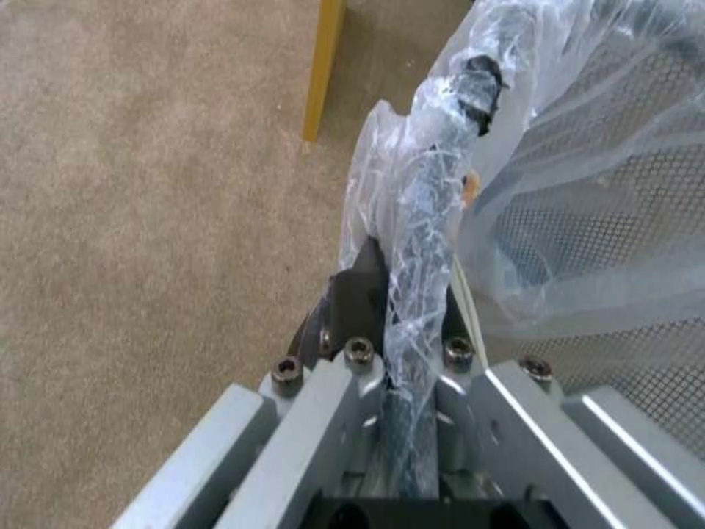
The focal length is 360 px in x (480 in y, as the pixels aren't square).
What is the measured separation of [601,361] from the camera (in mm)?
208

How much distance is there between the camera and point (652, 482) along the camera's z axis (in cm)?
6.4

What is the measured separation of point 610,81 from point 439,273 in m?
0.12

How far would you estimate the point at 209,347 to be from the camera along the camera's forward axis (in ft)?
1.44

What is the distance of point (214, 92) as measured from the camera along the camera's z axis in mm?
621

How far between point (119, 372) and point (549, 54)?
1.507 feet

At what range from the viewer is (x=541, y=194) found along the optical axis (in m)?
0.20

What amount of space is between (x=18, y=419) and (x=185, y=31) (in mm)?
542

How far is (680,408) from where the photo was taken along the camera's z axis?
0.18 metres

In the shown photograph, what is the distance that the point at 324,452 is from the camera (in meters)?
0.07

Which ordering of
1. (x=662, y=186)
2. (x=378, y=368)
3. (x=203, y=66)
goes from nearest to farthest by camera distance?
1. (x=378, y=368)
2. (x=662, y=186)
3. (x=203, y=66)

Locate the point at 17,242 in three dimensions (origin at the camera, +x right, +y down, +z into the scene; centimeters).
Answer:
(-41.3, -1.9, 43.5)

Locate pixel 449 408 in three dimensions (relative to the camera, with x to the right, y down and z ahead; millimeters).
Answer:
(26, 29, 95)

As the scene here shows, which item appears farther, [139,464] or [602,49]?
[139,464]

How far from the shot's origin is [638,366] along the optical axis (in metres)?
0.19

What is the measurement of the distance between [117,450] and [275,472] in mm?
402

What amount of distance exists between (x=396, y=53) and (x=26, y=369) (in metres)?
0.77

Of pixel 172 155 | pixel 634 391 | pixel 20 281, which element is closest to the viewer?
pixel 634 391

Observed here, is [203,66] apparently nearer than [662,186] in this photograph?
No

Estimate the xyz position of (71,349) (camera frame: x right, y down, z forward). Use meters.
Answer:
(-0.318, 0.073, 0.400)

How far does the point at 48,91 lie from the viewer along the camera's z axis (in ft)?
1.77

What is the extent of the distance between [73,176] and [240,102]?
0.26m

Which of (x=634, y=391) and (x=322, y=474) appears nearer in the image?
(x=322, y=474)
